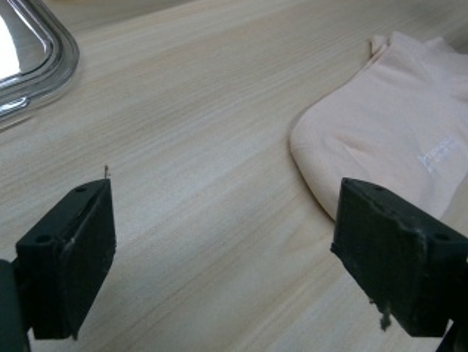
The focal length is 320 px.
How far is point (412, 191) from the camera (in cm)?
16.8
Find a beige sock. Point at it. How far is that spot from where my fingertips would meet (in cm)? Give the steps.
Where the fingertips would meet: pixel (228, 195), depth: about 11.4 cm
Beige sock: pixel (397, 133), depth: about 18.9 cm
Forward = object depth - fingertip depth = 18.9 - 11.4 = 7.5 cm
Right of the fingertips: about 10.7 cm
Down from the fingertips: about -3.2 cm
Distance = sqrt(forward^2 + right^2 + down^2) = sqrt(7.5^2 + 10.7^2 + (-3.2)^2) = 13.5 cm
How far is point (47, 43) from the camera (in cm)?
16.3
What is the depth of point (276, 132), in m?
0.169
